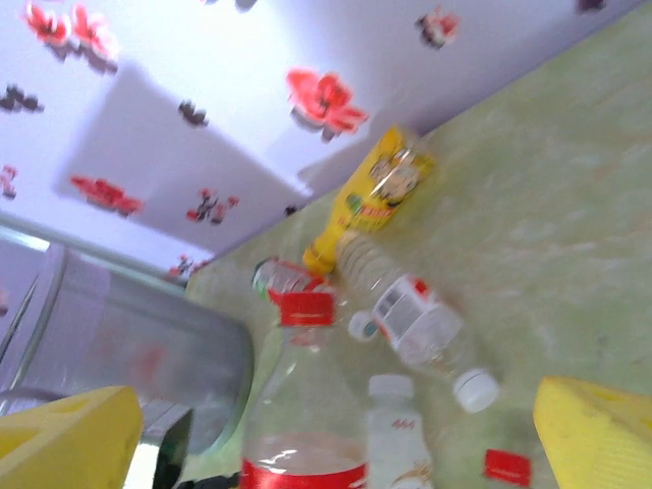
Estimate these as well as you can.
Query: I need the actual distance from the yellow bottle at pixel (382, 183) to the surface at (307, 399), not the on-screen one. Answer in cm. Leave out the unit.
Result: 29.1
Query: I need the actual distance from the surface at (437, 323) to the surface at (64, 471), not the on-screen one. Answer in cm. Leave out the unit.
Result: 30.0
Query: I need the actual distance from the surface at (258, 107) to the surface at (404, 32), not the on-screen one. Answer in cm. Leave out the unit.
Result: 20.1
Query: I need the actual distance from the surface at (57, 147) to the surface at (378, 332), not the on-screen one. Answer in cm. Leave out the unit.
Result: 53.6
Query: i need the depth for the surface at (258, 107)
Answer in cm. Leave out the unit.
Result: 51.0
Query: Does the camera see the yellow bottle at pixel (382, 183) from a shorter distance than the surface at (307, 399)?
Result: no
